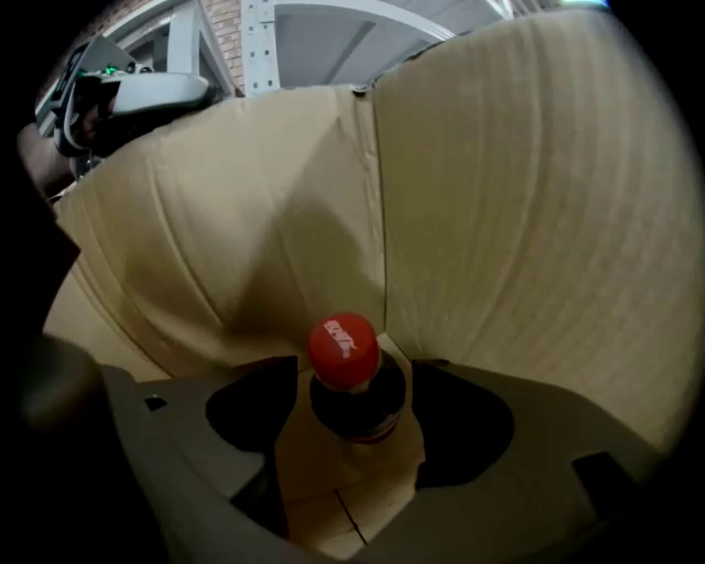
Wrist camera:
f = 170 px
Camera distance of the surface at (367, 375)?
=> 80 mm.
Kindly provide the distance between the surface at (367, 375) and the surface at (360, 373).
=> 4 mm.
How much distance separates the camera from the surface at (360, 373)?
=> 81 mm.
